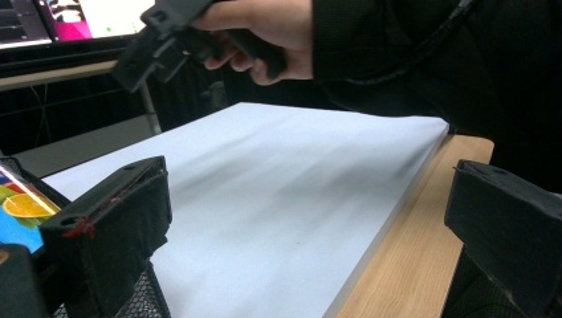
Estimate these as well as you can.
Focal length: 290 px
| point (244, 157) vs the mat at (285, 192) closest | mat at (285, 192) |
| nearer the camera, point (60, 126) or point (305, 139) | point (305, 139) |
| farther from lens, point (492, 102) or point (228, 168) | point (228, 168) |
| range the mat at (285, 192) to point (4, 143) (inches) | 75.8 |
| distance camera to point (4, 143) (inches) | 60.8 |
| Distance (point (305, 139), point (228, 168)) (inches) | 5.7 |
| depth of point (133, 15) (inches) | 66.2 |
